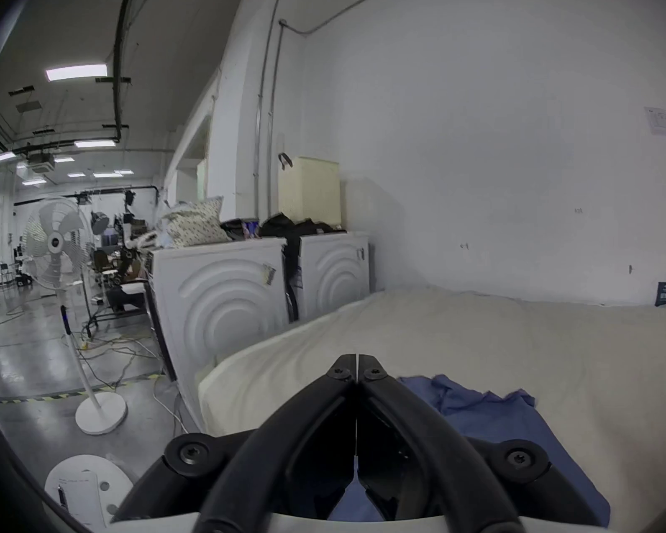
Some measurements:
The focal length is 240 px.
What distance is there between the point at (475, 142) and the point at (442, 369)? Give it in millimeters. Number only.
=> 1189
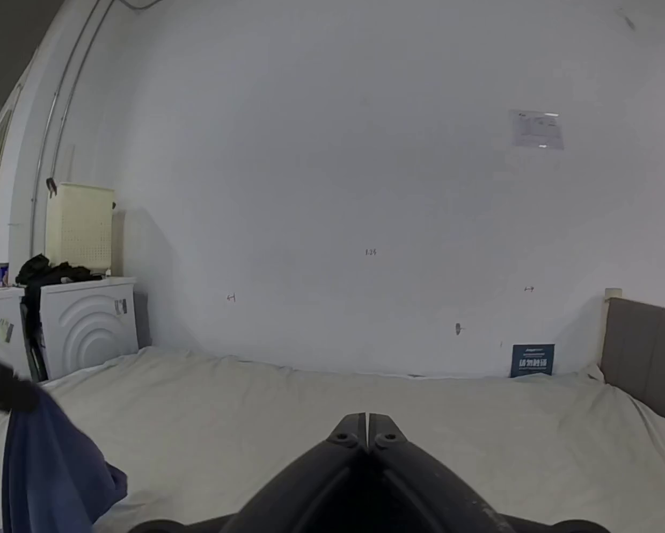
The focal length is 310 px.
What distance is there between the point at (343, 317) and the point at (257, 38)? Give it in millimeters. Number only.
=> 1509
